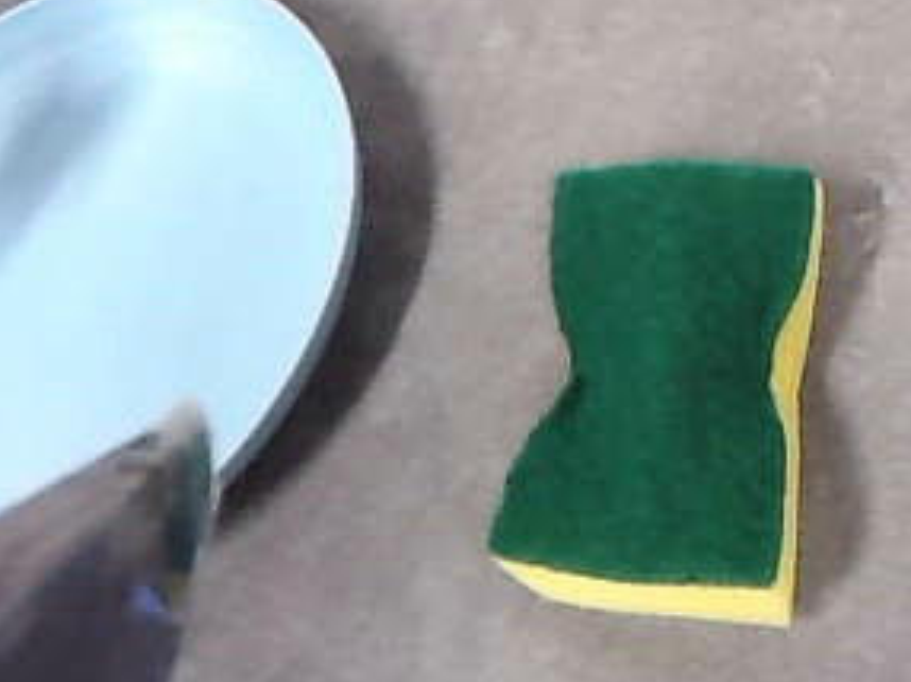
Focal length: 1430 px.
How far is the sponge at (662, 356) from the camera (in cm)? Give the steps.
Actual size ≈ 10.6 cm
Endpoints: (639, 612), (680, 161)
Size in pixels = √((680 - 639)² + (612 - 161)²) = 453 px
Distance from the camera = focal length × actual size / size in pixels = 1430 × 10.6 / 453 = 33.5 cm
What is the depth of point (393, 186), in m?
0.42
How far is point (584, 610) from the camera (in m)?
0.34
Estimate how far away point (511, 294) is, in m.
0.39
